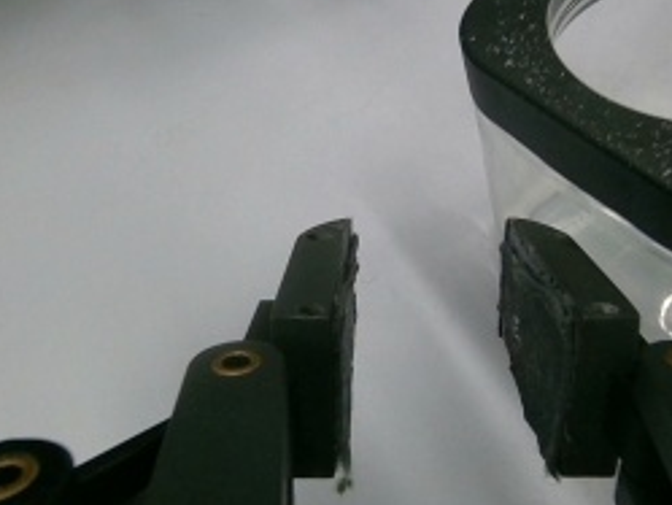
Camera distance of the spot at pixel 603,114 in mm? Leave out the unit.
Answer: 87
Tell me how far into the scene the spot at pixel 20,330 sits, measured from the camera. Report lengths in mm. Leave out the unit.
Answer: 217
Range to the spot at pixel 222,217 in mm? Leave out the unit.
Answer: 215
Is the spot at pixel 303,228 located more distant from the camera compared to the spot at pixel 122,55? Answer yes or no.
Answer: No
What depth would a depth sensor at the camera report for the spot at pixel 576,141 in mm? Leave out the unit.
Answer: 89
Measure the straight-line distance from the spot at pixel 603,114 to the spot at pixel 303,228. Report lengths in mm. Leave out the unit.
Answer: 126
